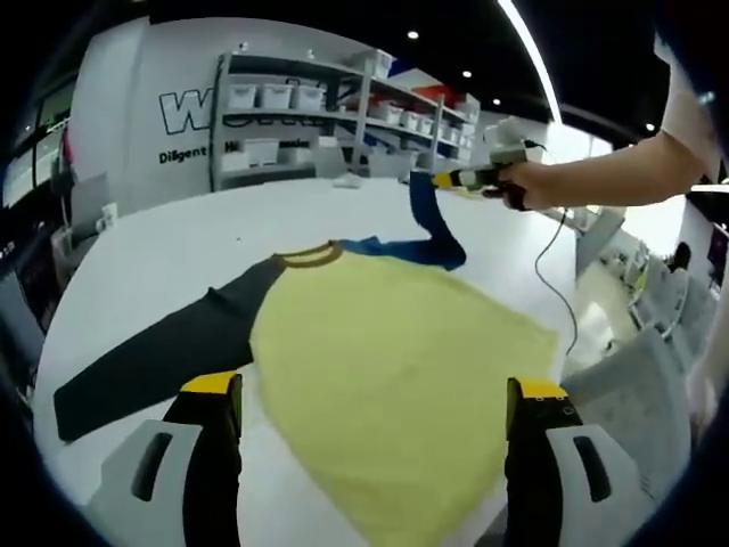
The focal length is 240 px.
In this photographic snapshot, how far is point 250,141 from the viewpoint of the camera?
1805 mm

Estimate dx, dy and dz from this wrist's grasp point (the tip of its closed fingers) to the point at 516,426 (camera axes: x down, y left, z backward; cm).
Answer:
(0.9, -5.9, 5.8)

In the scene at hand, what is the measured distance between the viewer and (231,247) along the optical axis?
42.1 cm

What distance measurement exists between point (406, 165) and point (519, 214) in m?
0.911

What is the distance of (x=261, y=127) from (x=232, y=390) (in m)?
2.841

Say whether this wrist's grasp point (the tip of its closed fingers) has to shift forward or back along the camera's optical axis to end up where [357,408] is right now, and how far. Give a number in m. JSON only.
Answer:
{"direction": "forward", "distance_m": 0.066}

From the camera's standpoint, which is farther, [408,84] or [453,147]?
[453,147]

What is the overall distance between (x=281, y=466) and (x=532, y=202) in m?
0.442

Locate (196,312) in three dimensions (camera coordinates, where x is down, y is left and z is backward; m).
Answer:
(0.052, 0.225, -0.254)

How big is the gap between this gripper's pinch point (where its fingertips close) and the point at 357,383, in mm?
107

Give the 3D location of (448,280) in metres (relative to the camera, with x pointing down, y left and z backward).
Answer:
(0.014, -0.136, -0.401)

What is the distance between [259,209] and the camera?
0.651 metres

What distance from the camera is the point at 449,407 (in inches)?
7.77

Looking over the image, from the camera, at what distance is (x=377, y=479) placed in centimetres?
13.4

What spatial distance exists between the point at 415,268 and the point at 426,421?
28.1 cm

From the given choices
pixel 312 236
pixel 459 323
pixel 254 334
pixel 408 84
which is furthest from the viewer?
pixel 408 84

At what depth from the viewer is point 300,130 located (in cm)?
243.9

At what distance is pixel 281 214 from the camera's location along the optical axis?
2.010ft

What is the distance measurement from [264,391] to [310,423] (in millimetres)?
53

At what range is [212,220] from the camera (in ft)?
1.780

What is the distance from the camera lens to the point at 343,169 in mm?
2299

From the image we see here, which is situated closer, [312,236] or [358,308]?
[358,308]

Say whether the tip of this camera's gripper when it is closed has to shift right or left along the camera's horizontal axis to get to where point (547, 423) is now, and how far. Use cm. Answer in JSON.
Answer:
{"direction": "right", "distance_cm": 6.7}

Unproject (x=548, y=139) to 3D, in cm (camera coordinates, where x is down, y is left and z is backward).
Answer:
(-307.8, -414.8, -380.5)

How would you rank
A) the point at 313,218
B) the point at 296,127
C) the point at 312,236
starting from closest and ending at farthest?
1. the point at 312,236
2. the point at 313,218
3. the point at 296,127
